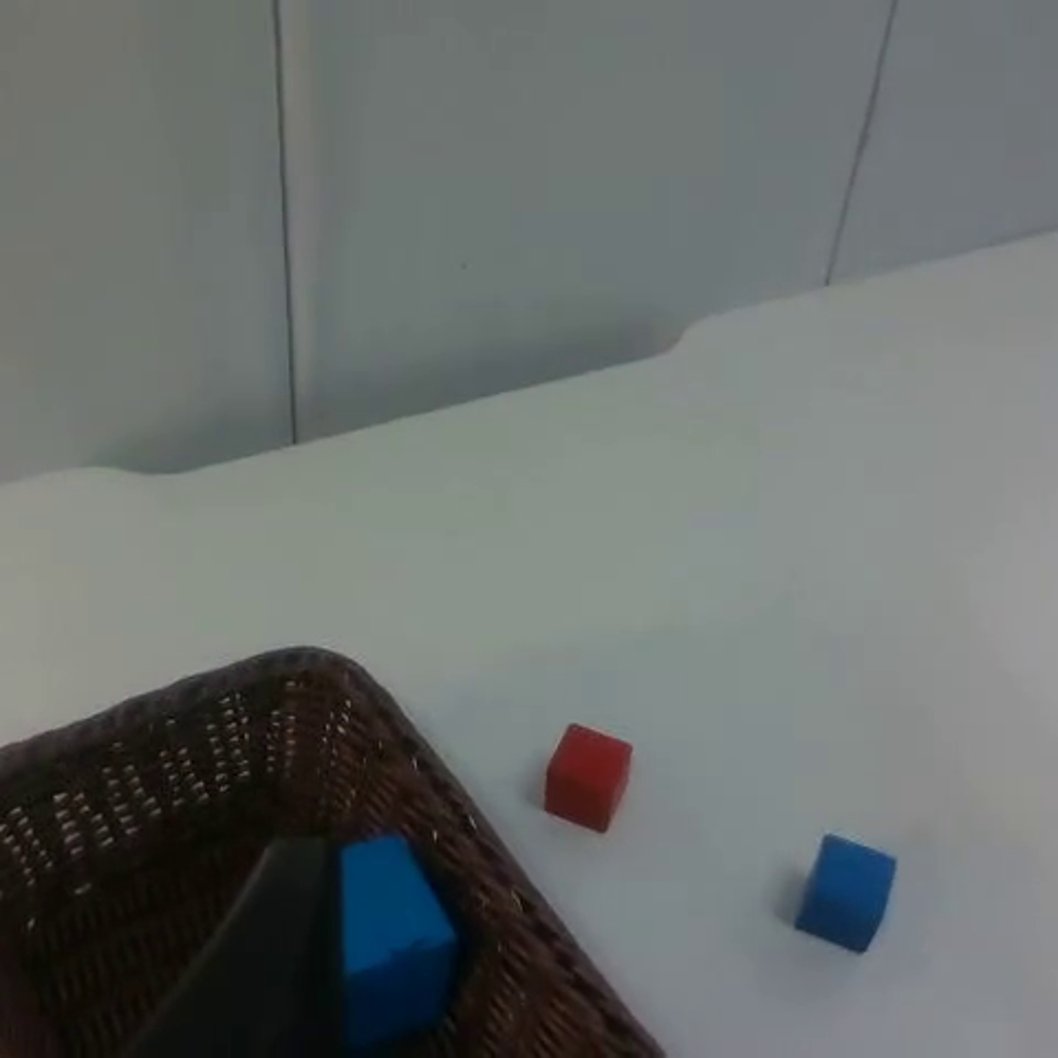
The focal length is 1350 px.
In a copy of this image mirrored left-to-right, is the big blue block near 397,935 to the left or right of the small blue block near 851,876?
Right
Suppose the small blue block near 851,876 is rotated so it points at the small red block near 587,770. Does it then point right or left in the camera's view?
Left
